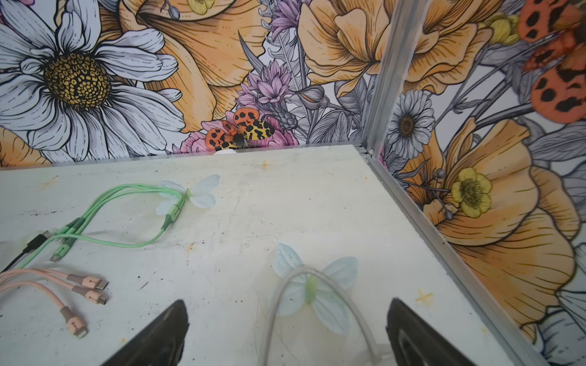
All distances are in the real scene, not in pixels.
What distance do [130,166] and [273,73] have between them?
320 mm

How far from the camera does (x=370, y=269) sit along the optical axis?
0.248 m

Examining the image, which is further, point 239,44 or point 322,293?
point 239,44

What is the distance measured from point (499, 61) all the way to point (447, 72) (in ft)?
0.226

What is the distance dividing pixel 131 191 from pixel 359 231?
365mm

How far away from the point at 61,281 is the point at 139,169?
21.1 centimetres

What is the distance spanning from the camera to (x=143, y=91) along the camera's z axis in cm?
37.7

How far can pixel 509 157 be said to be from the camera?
242 millimetres

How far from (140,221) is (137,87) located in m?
0.239

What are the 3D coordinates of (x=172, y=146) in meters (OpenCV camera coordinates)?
(-0.253, -0.096, 0.451)

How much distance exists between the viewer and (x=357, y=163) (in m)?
0.408

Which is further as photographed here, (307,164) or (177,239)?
(307,164)

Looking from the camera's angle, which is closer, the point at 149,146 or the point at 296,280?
the point at 296,280

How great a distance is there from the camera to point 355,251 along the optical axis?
0.872 feet

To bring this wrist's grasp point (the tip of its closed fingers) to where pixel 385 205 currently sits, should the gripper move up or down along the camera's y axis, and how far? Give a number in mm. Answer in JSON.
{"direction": "up", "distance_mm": 32}

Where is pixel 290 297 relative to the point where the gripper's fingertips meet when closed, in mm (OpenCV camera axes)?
(5, 56, 129)

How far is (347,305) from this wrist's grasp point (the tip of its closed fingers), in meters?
0.151

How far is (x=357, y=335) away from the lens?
0.653 feet

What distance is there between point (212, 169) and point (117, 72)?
0.718 feet

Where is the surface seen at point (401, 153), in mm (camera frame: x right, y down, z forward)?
(237, -77, 426)

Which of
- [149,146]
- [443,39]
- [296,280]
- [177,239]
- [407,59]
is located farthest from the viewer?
[149,146]

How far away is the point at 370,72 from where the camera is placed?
419 millimetres

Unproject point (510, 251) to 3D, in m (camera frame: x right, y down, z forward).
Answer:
(0.272, 0.065, 0.249)

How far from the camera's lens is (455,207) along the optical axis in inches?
12.40

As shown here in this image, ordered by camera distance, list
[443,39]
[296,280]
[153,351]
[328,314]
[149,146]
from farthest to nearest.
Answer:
[149,146], [443,39], [296,280], [328,314], [153,351]

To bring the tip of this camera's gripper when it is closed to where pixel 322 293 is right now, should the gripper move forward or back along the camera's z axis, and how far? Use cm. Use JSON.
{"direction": "forward", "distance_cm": 13.2}

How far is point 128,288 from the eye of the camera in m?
0.229
